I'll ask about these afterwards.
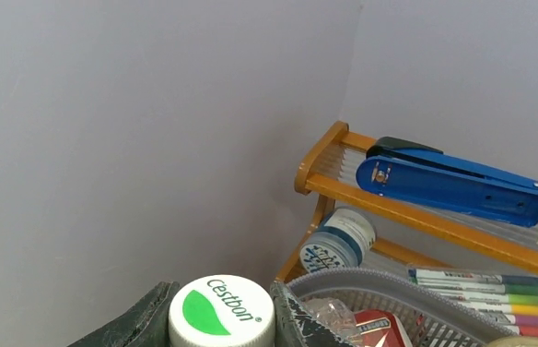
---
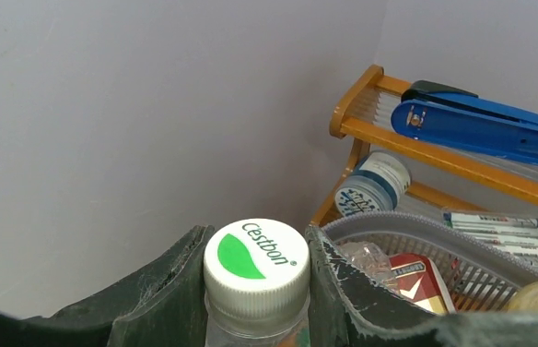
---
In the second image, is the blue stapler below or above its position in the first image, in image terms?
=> Above.
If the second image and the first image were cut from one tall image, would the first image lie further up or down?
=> Up.
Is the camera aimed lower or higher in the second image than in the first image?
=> Lower.
